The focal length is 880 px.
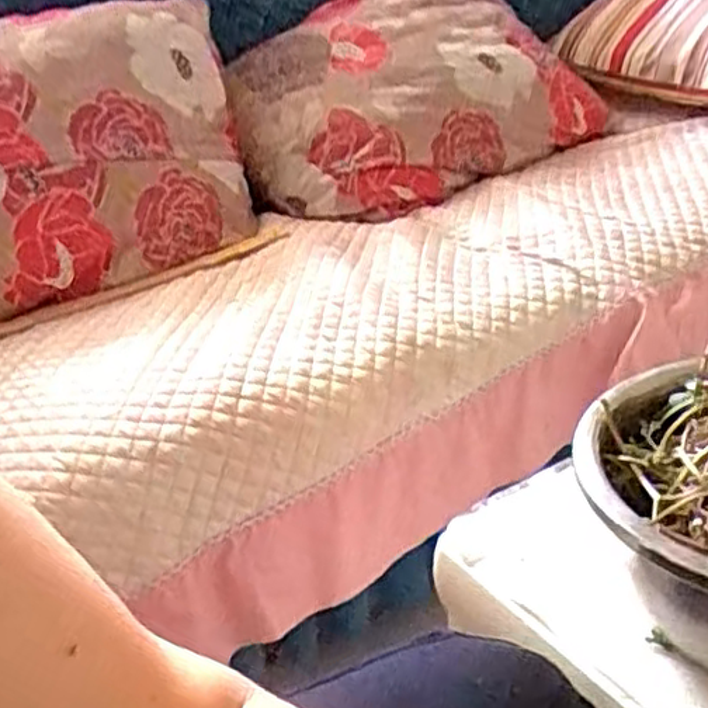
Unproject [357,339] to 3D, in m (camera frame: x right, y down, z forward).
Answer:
(0.004, -0.016, 1.014)

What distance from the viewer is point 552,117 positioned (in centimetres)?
164.9

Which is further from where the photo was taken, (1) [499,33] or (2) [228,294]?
(1) [499,33]

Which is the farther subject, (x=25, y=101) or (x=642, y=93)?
(x=642, y=93)

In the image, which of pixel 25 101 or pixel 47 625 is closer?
pixel 47 625

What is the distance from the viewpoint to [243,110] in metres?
1.505

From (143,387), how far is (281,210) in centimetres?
58.7

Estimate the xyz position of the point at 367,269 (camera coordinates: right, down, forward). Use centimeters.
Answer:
(1.8, -11.0, 116.0)

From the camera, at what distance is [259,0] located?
5.280 feet

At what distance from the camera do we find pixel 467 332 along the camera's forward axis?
103.7 centimetres

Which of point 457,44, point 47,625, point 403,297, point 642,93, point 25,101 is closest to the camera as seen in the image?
point 47,625

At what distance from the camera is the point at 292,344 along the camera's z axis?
3.330 feet

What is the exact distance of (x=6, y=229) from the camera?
1164 millimetres

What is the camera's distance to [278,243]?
1.297 m

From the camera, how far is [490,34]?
1.612m

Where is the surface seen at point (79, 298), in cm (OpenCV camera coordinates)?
(-36.8, -7.3, 121.1)

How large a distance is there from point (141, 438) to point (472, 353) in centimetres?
38.5

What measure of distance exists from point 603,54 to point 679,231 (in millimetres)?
714

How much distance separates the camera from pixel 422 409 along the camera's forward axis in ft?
3.211

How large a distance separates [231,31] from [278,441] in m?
0.922

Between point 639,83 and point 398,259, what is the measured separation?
0.866m

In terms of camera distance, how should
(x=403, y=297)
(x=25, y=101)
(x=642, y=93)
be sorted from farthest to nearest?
(x=642, y=93), (x=25, y=101), (x=403, y=297)

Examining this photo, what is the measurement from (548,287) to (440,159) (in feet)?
1.411
